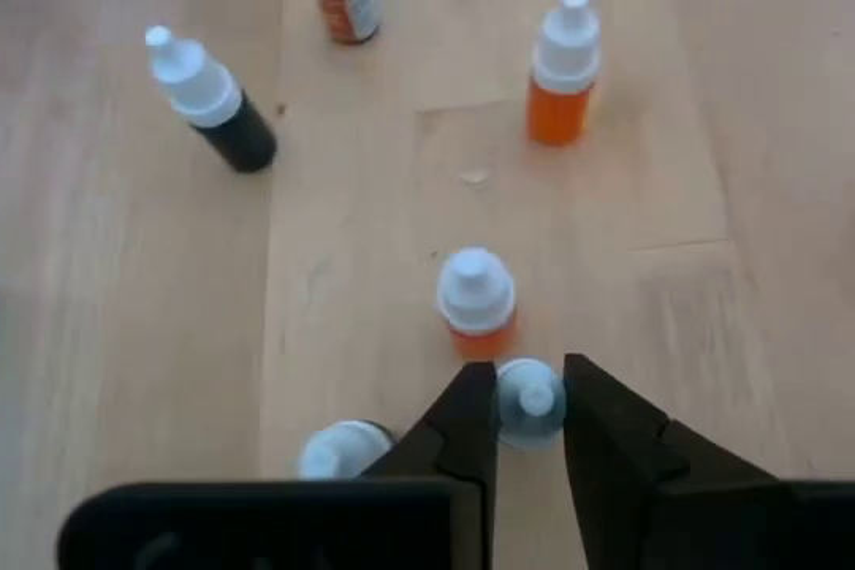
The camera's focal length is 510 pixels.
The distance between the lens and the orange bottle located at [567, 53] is 134 millimetres.
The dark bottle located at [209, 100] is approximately 18 millimetres in width.
